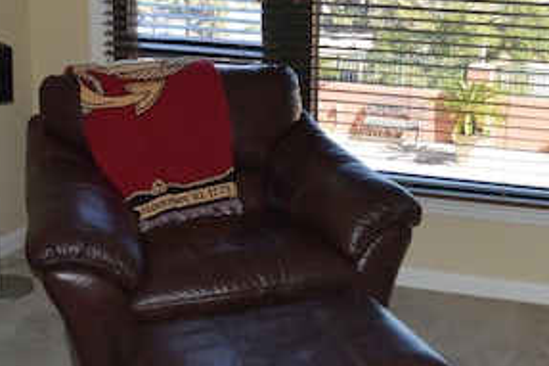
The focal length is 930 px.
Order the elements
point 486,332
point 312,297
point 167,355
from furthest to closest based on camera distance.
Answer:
1. point 486,332
2. point 312,297
3. point 167,355

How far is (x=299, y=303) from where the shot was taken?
2.52 meters

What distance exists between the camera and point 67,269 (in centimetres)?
247

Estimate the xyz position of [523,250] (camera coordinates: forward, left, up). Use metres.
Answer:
(3.63, -0.99, -0.27)

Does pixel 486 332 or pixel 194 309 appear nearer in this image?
pixel 194 309

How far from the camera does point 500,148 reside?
3.62 m

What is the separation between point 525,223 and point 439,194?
36 centimetres

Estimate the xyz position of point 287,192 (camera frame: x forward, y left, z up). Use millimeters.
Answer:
(3099, -47, -30)

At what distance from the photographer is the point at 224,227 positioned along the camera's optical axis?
9.82 ft

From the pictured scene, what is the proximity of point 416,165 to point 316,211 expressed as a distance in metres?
1.00

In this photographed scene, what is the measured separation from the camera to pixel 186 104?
3.13 meters

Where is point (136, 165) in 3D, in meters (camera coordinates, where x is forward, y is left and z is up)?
(3.02, 0.43, 0.06)

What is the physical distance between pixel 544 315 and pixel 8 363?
6.29ft

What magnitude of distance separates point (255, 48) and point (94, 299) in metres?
1.68

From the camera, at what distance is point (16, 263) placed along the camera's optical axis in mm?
4100

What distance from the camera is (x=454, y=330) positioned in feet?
11.2

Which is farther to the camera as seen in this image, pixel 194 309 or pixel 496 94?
pixel 496 94

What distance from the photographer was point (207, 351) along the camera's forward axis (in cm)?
224

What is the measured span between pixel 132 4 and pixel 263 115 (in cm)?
107

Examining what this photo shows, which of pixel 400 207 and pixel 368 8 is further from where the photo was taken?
pixel 368 8

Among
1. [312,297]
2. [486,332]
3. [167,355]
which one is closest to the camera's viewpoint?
[167,355]

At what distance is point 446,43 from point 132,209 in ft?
4.62

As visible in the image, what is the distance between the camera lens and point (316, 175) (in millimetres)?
3007
